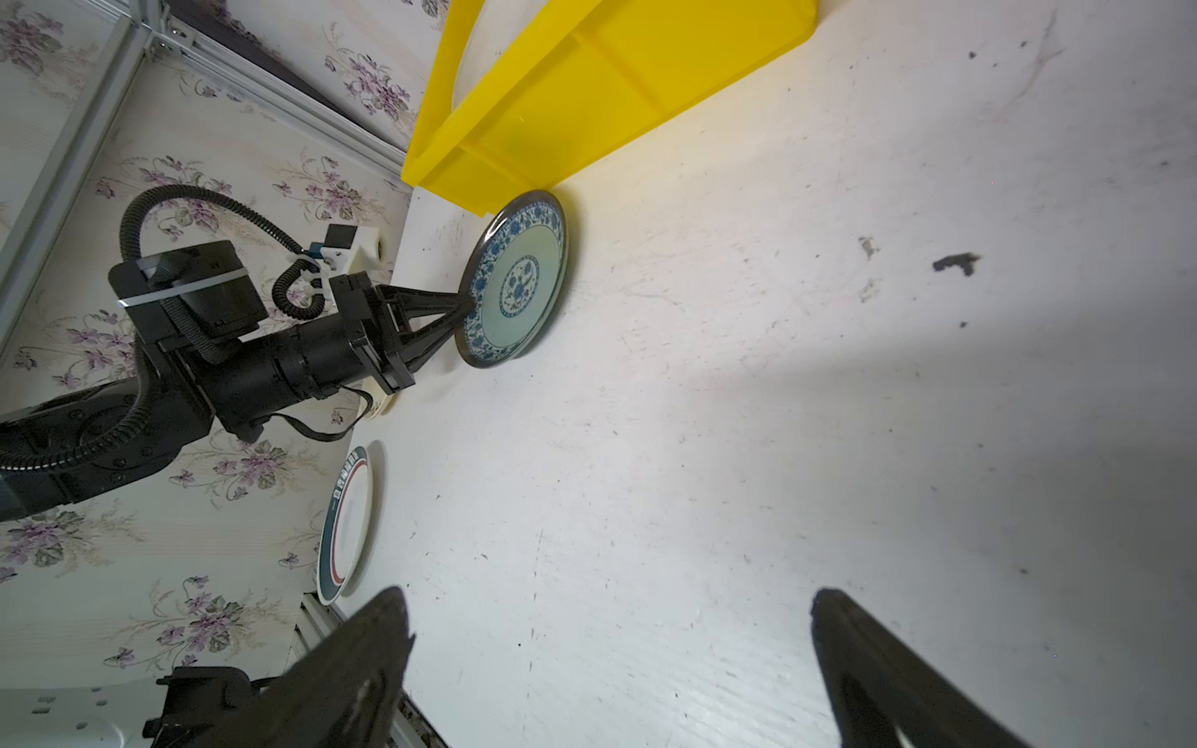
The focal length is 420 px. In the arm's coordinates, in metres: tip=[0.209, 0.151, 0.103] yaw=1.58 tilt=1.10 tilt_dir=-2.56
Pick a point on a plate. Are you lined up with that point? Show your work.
Plate: pixel (515, 285)
Going straight down, the gripper lands at: (790, 586)
Offset right in the image ≈ -0.208 m
Offset up in the image ≈ 0.217 m
Image right, in the arm's axes = (cos(yaw), sin(yaw)) = (cos(1.58), sin(1.58)) = (-0.009, 1.000)
Image up, in the arm's axes = (-sin(yaw), cos(yaw)) = (-1.000, -0.009)
Move = offset right * image right + offset up * image up = -0.208 * (-0.009, 1.000) + 0.217 * (-1.000, -0.009) = (-0.215, -0.210) m
New position = tip + move = (0.209, 0.151) + (-0.215, -0.210) = (-0.006, -0.059) m
Distance to move = sqrt((-0.215)^2 + (-0.210)^2) = 0.301 m
Lined up (within 0.02 m)? 0.301 >= 0.02, so no
